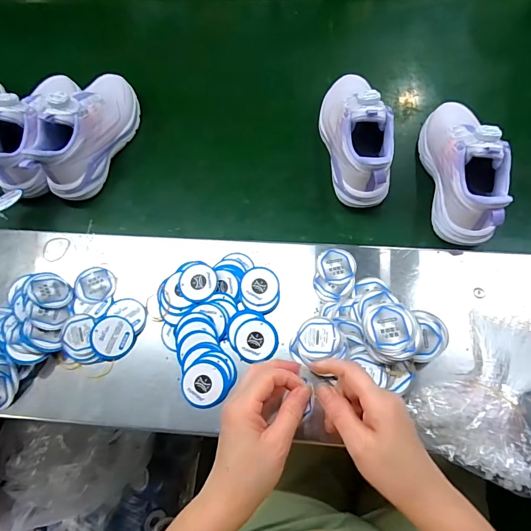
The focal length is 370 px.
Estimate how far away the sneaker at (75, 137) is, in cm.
54.2
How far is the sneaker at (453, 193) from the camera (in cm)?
49.8
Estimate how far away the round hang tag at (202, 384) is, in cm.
41.4
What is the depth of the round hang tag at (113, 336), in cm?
43.9
